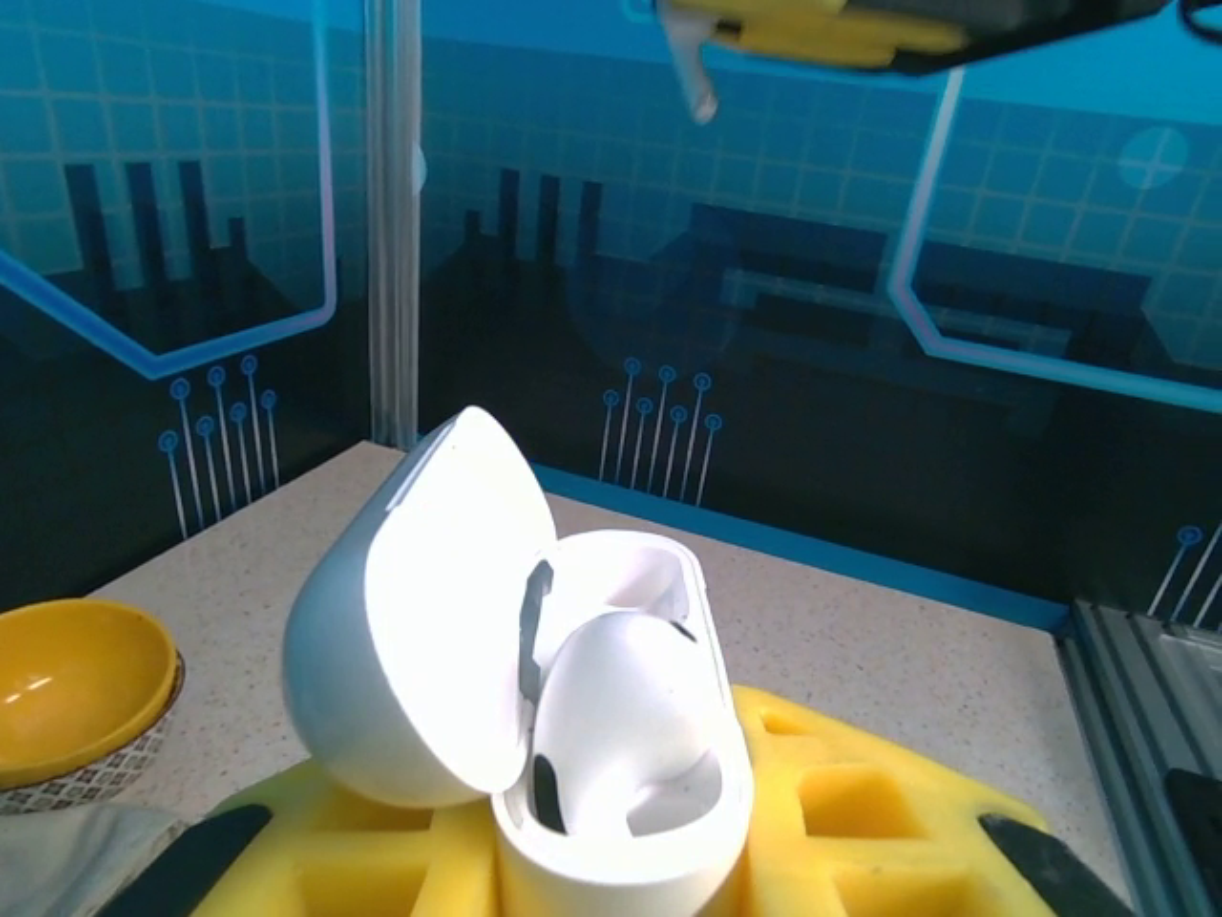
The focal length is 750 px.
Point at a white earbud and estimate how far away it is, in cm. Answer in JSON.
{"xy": [625, 717], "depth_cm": 6.3}
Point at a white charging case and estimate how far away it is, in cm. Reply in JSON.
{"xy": [430, 621], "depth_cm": 6.1}
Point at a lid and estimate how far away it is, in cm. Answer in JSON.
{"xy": [468, 526], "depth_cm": 7.7}
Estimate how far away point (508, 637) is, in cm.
7.3
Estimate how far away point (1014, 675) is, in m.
0.578
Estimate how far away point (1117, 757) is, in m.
0.512
